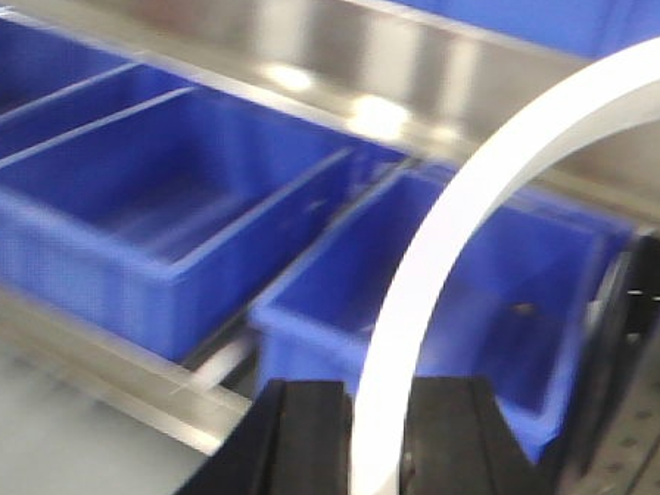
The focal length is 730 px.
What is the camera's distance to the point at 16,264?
1.067m

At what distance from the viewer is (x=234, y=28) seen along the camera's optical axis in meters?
0.628

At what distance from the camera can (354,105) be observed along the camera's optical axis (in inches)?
23.54

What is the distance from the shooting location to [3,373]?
1405mm

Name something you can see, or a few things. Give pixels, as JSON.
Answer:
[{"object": "white curved band", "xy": [498, 180]}]

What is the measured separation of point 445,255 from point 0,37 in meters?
1.494

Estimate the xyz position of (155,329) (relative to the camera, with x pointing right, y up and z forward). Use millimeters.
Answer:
(-230, -108, 983)

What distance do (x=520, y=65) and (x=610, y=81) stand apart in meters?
0.360

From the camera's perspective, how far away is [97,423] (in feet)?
4.372

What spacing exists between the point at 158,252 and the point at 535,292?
0.636m

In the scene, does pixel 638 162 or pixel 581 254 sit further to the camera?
pixel 581 254

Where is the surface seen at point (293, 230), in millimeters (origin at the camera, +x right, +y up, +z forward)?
(-58, 27, 1170)

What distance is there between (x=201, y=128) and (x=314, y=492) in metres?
1.364

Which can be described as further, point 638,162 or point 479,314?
point 479,314

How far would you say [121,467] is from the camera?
4.166 feet

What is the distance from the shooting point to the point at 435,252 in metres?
0.153

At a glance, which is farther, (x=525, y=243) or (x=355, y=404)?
(x=525, y=243)

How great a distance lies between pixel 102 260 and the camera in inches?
38.08
